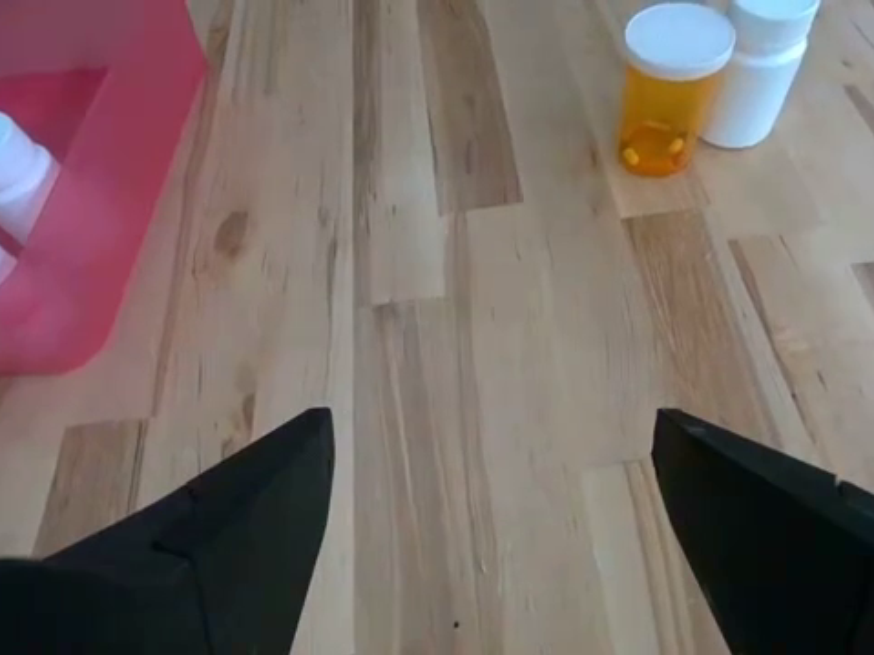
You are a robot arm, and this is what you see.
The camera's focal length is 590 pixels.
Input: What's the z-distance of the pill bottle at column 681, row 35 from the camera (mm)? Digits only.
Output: 250
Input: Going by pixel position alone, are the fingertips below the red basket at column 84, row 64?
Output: yes
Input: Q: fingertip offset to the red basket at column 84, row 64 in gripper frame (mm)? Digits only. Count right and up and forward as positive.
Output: [-257, 85, 342]
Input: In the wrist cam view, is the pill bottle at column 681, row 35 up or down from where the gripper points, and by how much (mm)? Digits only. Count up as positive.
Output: 85
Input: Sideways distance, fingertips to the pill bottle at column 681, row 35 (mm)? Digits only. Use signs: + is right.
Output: 90
